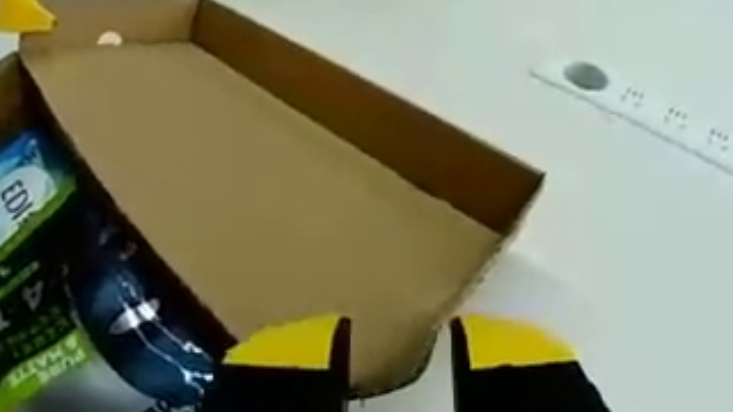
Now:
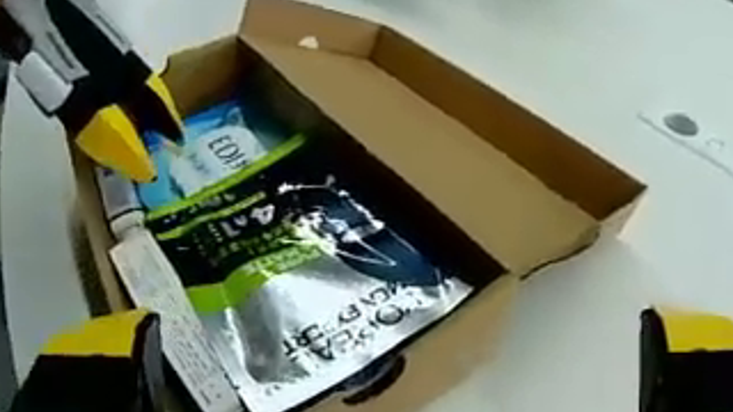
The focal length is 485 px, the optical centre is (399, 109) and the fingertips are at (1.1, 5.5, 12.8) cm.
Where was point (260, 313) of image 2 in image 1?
out of view
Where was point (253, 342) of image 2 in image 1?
out of view
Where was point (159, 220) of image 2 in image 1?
out of view
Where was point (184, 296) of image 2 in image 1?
out of view
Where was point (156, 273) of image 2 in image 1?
out of view
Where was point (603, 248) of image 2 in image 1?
[502, 269]
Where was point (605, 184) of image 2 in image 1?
[493, 178]
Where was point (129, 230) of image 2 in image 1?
out of view
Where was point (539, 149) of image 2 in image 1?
[406, 142]
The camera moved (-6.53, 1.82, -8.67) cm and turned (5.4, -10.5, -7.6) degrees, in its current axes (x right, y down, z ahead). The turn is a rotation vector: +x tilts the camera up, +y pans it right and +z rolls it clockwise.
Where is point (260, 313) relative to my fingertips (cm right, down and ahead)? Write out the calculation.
In image 1: out of view, so can't triangulate
Depth ≈ 20.0 cm
Right of the camera ≈ -6.3 cm
Down from the camera ≈ 9.3 cm
From the fingertips = (right, down, depth) − fingertips = (-6.3, 9.3, 20.0) − (1.1, 5.5, 12.8) = (-7.4, 3.8, 7.2) cm
Between the fingers? no
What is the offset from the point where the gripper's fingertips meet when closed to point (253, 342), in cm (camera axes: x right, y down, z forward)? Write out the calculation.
In image 1: out of view, so can't triangulate
Depth ≈ 18.7 cm
Right of the camera ≈ -6.4 cm
Down from the camera ≈ 10.2 cm
From the fingertips = (right, down, depth) − fingertips = (-6.4, 10.2, 18.7) − (1.1, 5.5, 12.8) = (-7.5, 4.7, 5.9) cm
Between the fingers? no
